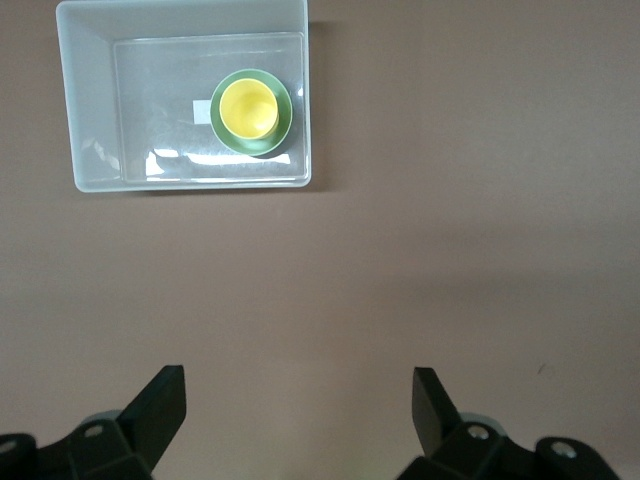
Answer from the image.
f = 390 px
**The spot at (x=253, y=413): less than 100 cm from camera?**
yes

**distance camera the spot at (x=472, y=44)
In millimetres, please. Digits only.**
566

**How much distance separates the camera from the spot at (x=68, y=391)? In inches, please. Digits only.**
26

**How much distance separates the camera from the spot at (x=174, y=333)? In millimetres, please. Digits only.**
638

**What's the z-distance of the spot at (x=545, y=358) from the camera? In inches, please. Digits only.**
24

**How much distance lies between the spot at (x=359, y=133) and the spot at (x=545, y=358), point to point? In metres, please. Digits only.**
0.47

